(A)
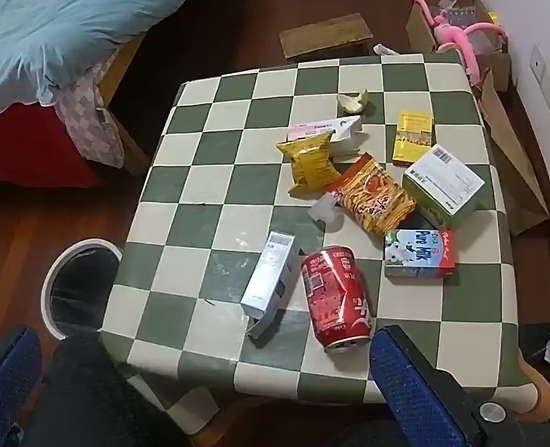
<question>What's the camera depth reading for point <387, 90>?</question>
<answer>24.9 inches.</answer>
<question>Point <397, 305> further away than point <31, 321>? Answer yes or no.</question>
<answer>No.</answer>
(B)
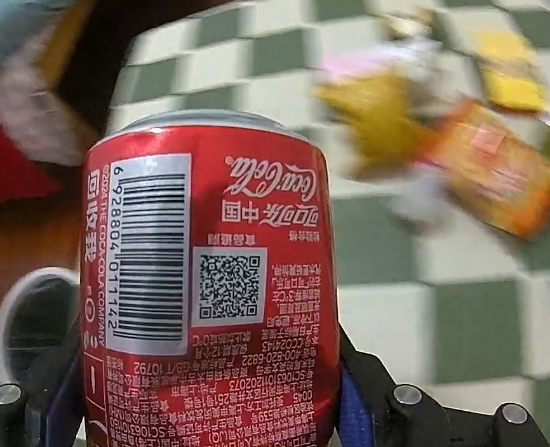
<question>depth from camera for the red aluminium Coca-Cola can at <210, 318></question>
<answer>2.9 inches.</answer>
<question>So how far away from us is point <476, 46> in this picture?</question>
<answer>13.8 inches.</answer>
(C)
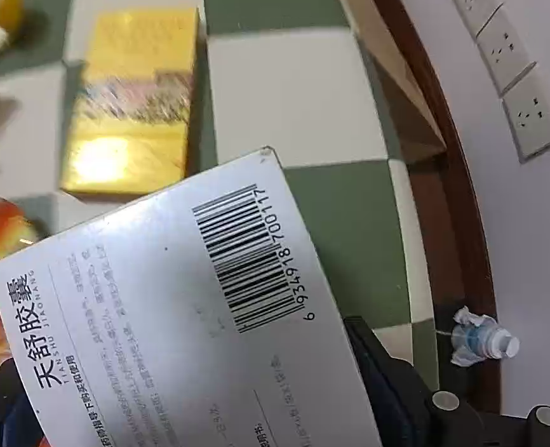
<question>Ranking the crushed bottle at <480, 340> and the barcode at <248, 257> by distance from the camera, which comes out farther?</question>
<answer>The crushed bottle.</answer>
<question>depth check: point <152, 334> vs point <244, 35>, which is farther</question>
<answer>Point <244, 35>.</answer>
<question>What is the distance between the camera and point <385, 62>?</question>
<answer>17.9 inches.</answer>
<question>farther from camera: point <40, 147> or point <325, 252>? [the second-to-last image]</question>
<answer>Point <40, 147>.</answer>
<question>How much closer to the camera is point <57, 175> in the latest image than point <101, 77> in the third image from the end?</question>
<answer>30.6 inches.</answer>
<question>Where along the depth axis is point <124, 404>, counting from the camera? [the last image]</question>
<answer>2.6 inches.</answer>
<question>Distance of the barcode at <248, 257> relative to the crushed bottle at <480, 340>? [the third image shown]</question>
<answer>21.6 inches.</answer>
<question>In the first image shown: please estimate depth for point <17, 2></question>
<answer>56.0 inches.</answer>
